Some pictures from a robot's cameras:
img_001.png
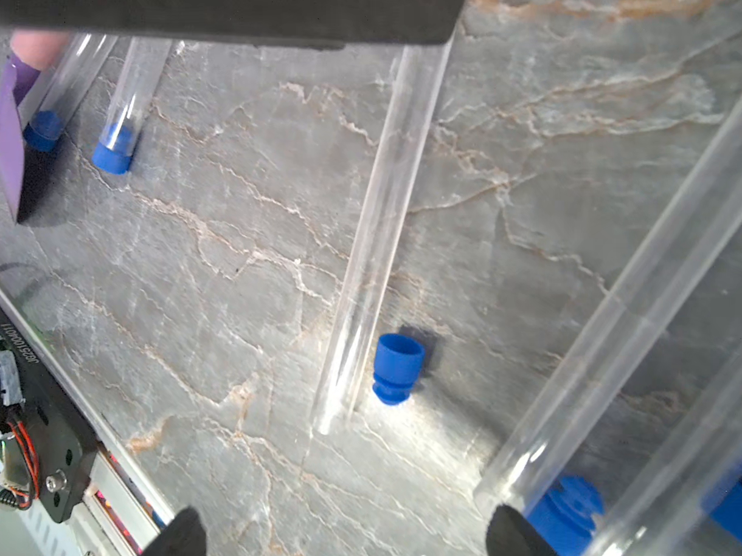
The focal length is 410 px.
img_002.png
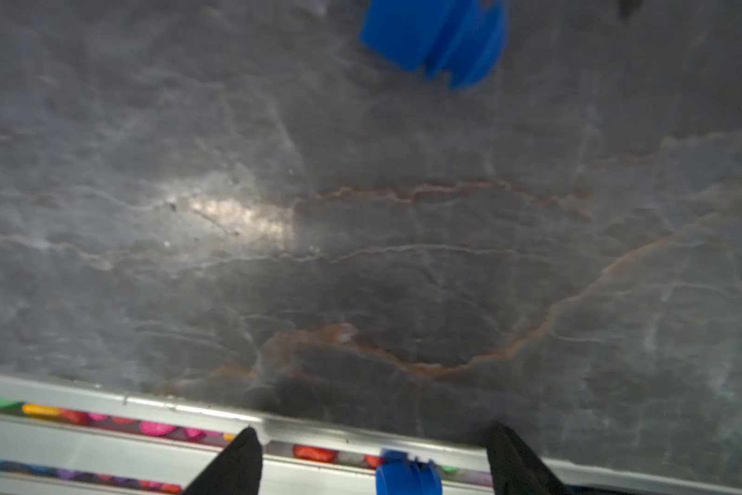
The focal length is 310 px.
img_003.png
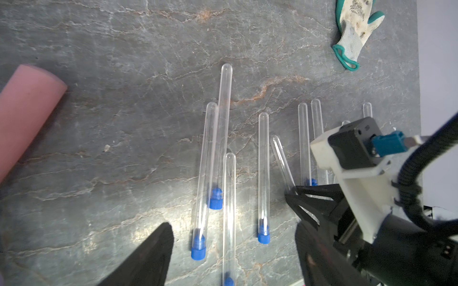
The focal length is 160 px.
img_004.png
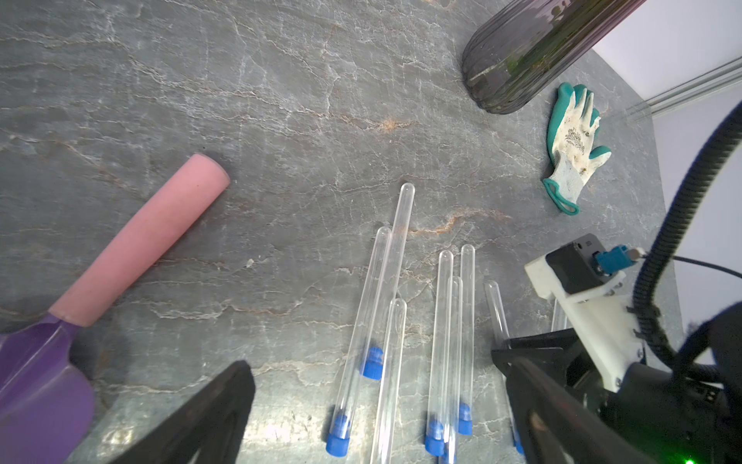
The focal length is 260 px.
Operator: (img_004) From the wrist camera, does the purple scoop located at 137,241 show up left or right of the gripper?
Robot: left
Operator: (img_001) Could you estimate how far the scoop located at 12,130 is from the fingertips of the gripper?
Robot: 25 cm
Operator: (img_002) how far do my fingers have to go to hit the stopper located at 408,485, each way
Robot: 1 cm right, then 1 cm down, then 0 cm back
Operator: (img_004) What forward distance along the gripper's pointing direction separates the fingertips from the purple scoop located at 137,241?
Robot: 6 cm
